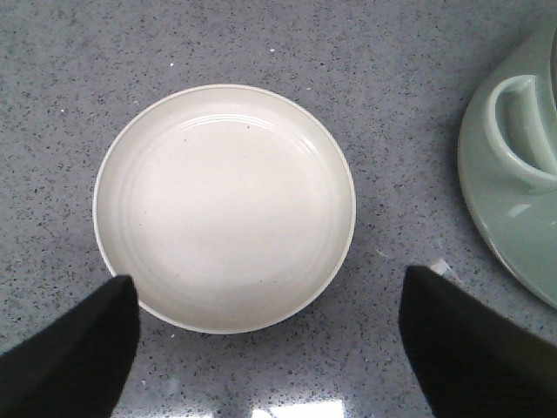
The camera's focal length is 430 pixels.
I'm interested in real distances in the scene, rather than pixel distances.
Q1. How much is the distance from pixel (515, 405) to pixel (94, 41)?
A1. Estimated: 42.4cm.

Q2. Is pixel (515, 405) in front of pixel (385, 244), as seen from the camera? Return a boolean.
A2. True

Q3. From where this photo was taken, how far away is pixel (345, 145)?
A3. That's 38.5cm.

